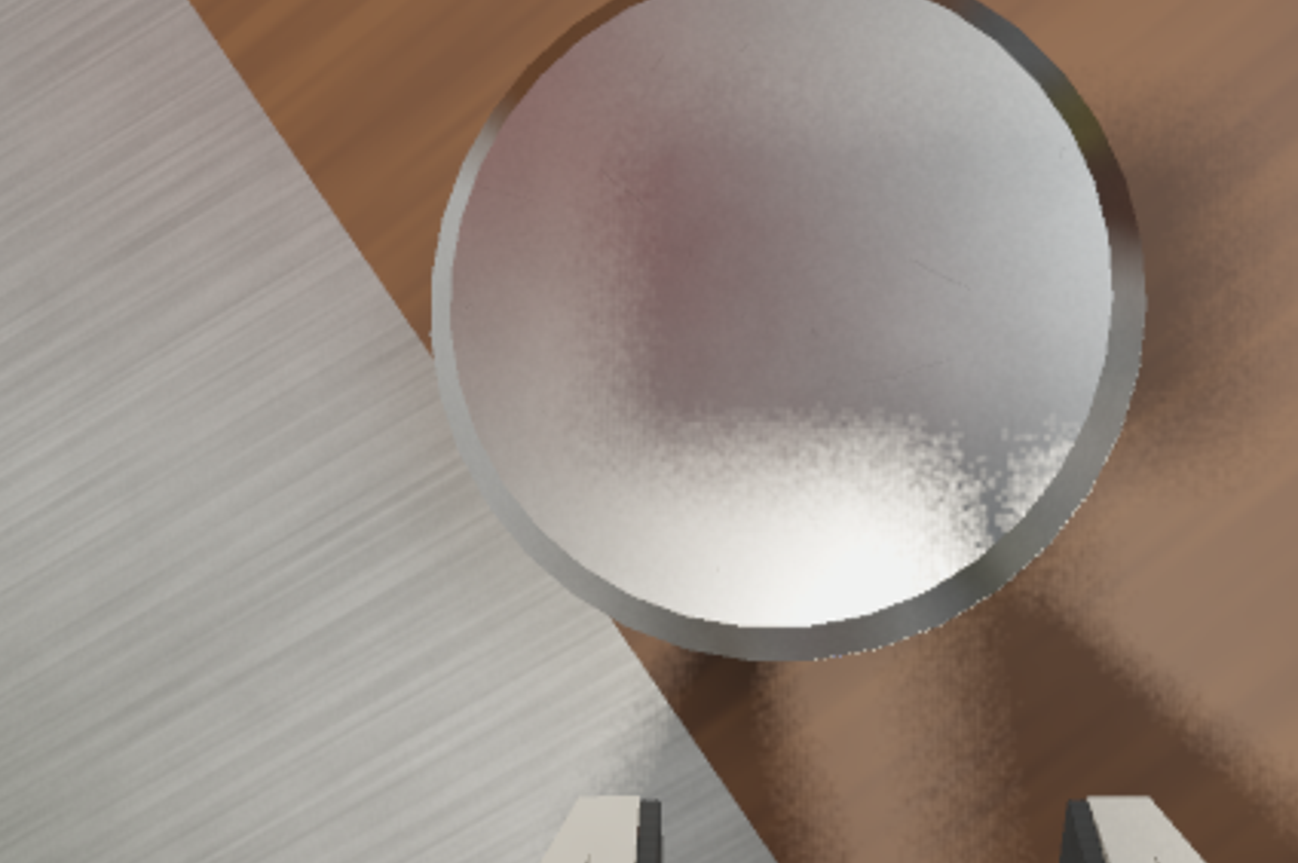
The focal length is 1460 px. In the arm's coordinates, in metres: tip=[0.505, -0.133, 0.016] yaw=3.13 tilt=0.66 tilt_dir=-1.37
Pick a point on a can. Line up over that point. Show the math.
Can: pixel (788, 304)
Going straight down, the gripper lands at: (908, 719)
Offset right in the picture ≈ -0.011 m
Offset up in the picture ≈ 0.050 m
Picture right, in the arm's axes = (cos(yaw), sin(yaw)) = (cos(3.13), sin(3.13)) = (-1.000, 0.012)
Picture up, in the arm's axes = (-sin(yaw), cos(yaw)) = (-0.012, -1.000)
Move = offset right · picture right + offset up · picture up = -0.011 · (-1.000, 0.012) + 0.050 · (-0.012, -1.000) = (0.010, -0.050) m
Goal = tip + move = (0.505, -0.133) + (0.010, -0.050) = (0.515, -0.183) m
Length of the move = √(0.010² + (-0.050)²) = 0.051 m
Lined up already (within 0.02 m)? 0.051 ≥ 0.02, so no
